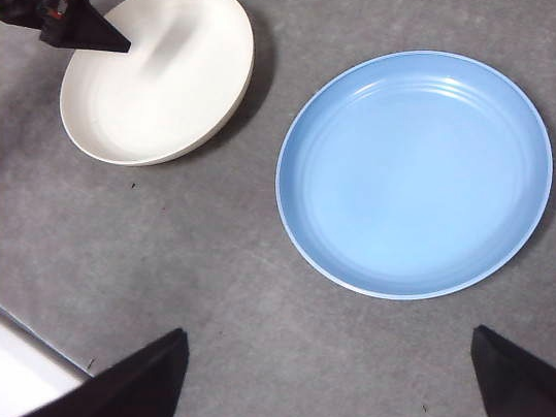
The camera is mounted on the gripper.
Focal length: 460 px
How far is the blue plate at (415, 170) from the end of the gripper fingers? Roughly is fine.
Answer: 259 mm
Operator check: the white plate at (143, 105) left or right of TCP?
Answer: Left
Project the fingertip-to-white plate at (143, 105) vector onto the approach axis: how long is it? Roughly is fine.
Answer: 352 mm
What up/down adjustment of the end effector, in its own frame, centers it on the white plate at (143, 105)? Roughly is fine.
Answer: Up by 22 mm
